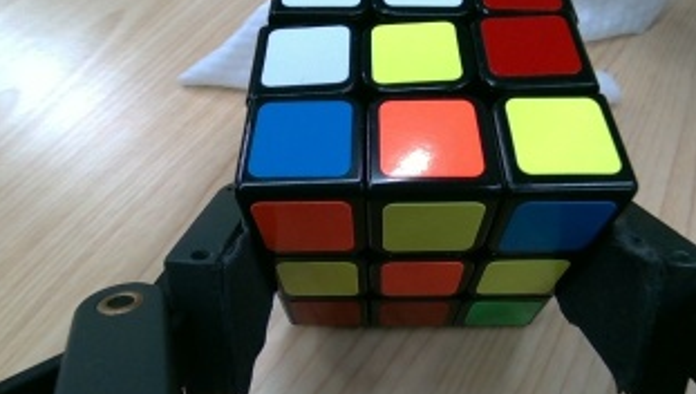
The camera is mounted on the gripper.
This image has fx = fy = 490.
The spot at pixel column 625, row 184 appears at a camera distance of 0.059 meters.
Straight-line distance, the spot at pixel column 370, row 14 to the spot at pixel column 43, row 325: 0.114 meters.
Seen from the camera, the spot at pixel column 562, row 10 lies at a depth of 0.075 meters.
In the real scene, the spot at pixel column 625, row 184 and the spot at pixel column 113, row 166 are separated by 0.144 meters, point to point.
The spot at pixel column 43, row 325 has a depth from the camera of 0.127 meters.
The Euclidean distance from the spot at pixel column 191, row 119 to the spot at pixel column 562, row 10 measures 0.121 meters.
Of the spot at pixel column 191, row 119 and the spot at pixel column 647, row 265, the lower depth value goes to the spot at pixel column 647, row 265.
